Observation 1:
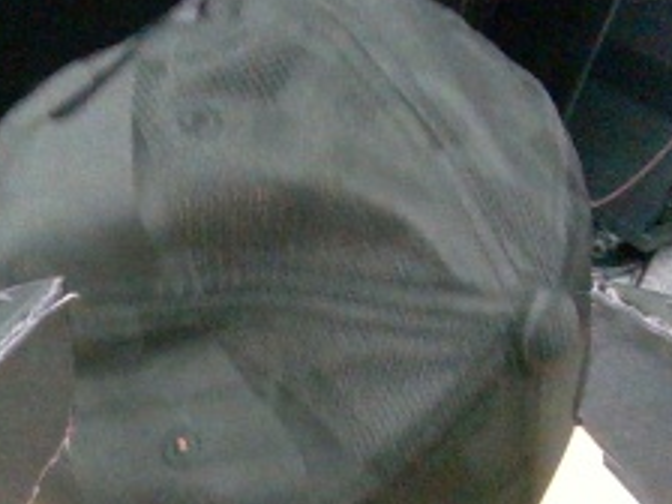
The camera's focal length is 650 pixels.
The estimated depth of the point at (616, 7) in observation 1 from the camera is 1.32m.
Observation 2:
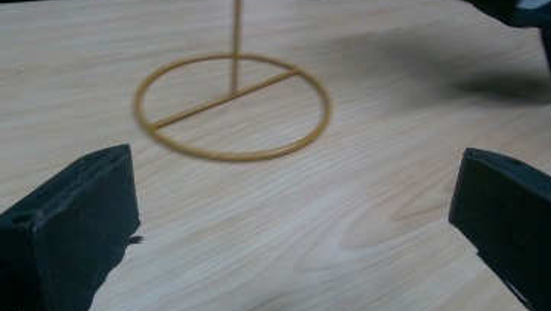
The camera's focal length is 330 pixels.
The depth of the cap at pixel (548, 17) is 0.25m.
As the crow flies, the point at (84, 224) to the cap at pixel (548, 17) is 0.33m.
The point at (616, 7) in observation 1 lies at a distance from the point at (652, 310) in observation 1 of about 1.40m.
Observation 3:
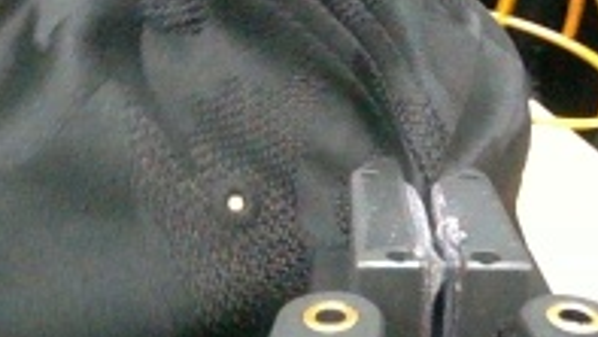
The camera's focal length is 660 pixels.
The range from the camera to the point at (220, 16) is 0.14m.
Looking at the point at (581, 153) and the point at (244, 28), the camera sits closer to the point at (244, 28).
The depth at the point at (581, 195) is 0.62m.
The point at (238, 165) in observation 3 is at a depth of 0.12m.
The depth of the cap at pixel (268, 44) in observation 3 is 0.14m.
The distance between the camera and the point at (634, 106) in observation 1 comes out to 1.45m.
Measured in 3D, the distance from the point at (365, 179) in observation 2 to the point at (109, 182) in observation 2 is 0.17m.
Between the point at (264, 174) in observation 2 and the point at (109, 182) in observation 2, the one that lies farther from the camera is the point at (264, 174) in observation 2.
